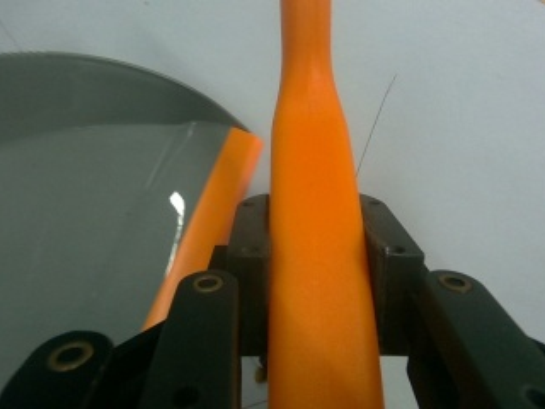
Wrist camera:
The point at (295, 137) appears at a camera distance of 11.0 cm.
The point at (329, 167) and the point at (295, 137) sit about 1.7 cm from each other.
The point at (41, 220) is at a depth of 15.8 cm.
